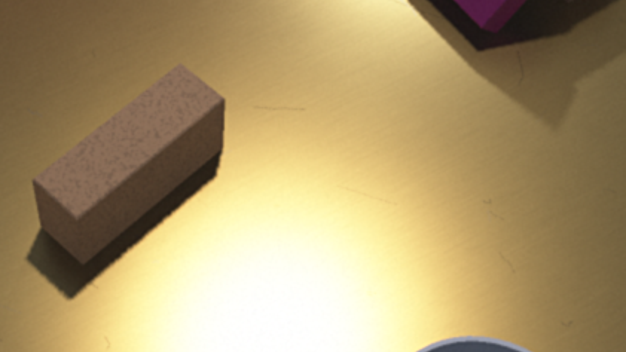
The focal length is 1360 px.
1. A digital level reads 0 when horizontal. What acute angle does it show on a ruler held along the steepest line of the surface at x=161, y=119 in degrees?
0°
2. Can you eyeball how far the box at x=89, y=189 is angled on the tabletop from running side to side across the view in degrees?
48°
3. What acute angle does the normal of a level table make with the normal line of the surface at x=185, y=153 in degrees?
90°
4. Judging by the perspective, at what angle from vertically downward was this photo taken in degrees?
33°
